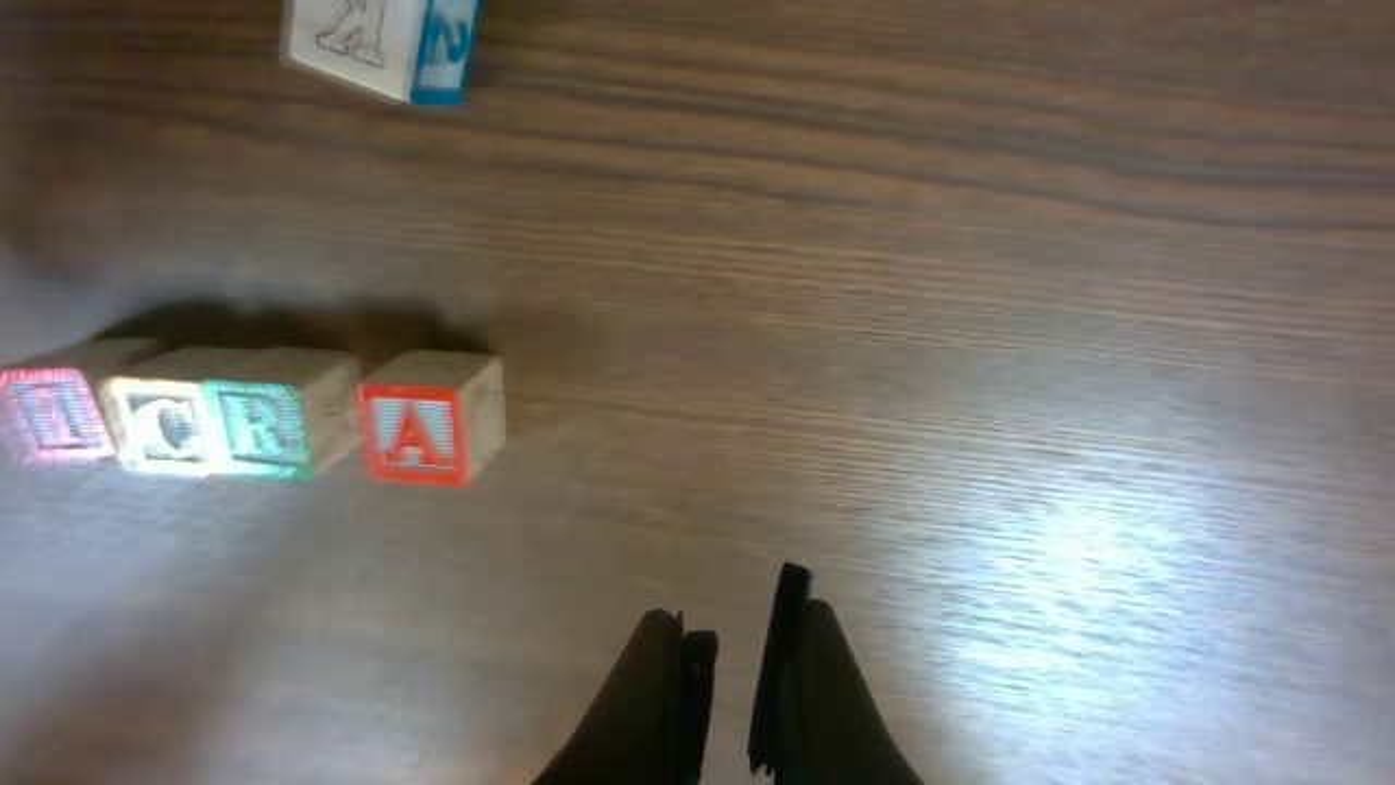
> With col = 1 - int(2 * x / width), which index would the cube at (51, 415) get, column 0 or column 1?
column 1
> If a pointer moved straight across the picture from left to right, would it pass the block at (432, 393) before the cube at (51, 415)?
no
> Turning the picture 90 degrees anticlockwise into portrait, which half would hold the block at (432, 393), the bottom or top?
bottom
